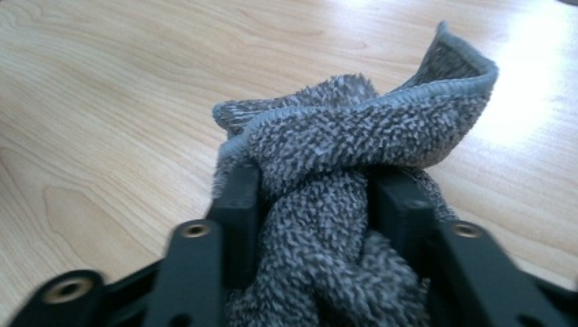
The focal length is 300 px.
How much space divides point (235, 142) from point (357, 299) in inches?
2.37

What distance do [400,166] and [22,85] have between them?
0.300 metres

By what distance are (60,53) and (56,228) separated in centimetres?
19.4

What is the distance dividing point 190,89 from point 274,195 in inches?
6.43

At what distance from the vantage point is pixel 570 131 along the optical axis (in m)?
0.169

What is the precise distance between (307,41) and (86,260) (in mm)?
216

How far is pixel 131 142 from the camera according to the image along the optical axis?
0.191m

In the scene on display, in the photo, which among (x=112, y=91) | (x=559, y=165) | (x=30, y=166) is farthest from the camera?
(x=112, y=91)

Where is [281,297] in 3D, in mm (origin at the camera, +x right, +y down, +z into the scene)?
(-1, 32, 71)

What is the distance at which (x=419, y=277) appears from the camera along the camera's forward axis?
0.074 metres

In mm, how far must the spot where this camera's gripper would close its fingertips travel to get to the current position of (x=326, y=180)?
27

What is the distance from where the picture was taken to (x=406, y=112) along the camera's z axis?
8.3 cm

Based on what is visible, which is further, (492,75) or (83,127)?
(83,127)

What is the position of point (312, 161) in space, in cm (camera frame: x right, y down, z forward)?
(0.7, -0.1, 8.3)

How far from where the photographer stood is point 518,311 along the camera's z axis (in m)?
0.047

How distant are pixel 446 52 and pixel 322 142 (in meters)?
0.066

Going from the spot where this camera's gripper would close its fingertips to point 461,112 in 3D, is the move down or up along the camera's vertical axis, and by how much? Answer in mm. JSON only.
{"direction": "up", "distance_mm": 23}

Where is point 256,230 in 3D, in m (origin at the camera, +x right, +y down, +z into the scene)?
(-0.008, 0.018, 0.079)

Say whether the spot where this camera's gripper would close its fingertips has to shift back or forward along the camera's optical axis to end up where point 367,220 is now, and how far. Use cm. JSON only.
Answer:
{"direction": "back", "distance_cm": 2.8}

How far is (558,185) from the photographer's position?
149 mm

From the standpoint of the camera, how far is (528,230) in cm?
13.6

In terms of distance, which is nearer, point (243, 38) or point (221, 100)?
point (221, 100)

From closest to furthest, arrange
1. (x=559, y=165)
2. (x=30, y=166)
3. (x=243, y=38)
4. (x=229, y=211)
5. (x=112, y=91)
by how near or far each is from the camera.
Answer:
(x=229, y=211)
(x=559, y=165)
(x=30, y=166)
(x=112, y=91)
(x=243, y=38)

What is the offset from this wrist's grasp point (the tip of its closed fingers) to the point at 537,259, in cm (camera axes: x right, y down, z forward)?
(10.0, 3.3, 1.6)

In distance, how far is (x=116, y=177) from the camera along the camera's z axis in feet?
0.570

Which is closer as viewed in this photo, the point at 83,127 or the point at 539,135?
the point at 539,135

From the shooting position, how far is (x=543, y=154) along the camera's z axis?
0.161m
